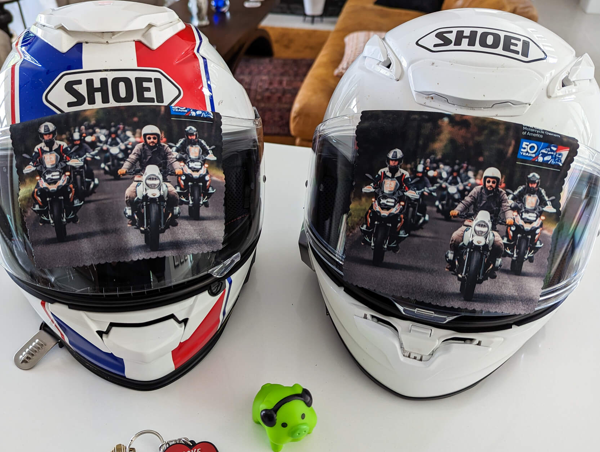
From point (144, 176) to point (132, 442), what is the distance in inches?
13.7

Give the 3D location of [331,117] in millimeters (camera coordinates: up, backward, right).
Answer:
(169, -813, 48)

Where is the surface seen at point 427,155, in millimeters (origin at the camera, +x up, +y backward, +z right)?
(86, -644, 156)

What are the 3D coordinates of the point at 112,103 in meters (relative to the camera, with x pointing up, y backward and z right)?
(0.16, -0.68, -0.25)

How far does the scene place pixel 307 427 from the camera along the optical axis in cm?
65

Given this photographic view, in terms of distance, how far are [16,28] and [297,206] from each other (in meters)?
3.50

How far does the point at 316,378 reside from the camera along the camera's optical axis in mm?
773

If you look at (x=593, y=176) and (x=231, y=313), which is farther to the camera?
(x=231, y=313)

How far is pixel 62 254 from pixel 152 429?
0.86 ft

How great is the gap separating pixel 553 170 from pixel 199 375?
1.84 feet

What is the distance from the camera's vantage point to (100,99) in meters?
0.68

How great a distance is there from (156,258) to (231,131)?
23 cm

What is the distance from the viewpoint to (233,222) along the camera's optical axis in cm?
76

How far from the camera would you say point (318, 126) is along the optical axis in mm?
824

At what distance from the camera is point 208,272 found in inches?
28.7

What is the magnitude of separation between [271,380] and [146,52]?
512mm

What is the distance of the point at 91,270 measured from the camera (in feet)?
2.16

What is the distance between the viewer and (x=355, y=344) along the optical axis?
30.3 inches

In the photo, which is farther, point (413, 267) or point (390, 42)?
point (390, 42)

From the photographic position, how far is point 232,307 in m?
0.86
